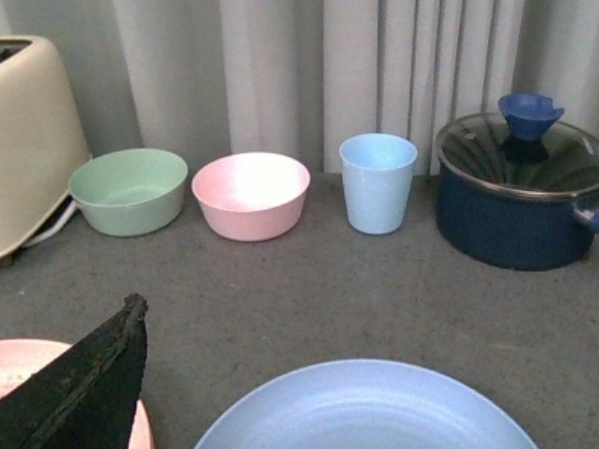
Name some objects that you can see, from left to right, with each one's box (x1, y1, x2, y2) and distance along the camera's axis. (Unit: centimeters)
green bowl: [68, 149, 188, 237], 65.9 cm
pink bowl: [191, 152, 311, 241], 65.0 cm
light blue cup: [340, 133, 417, 235], 62.8 cm

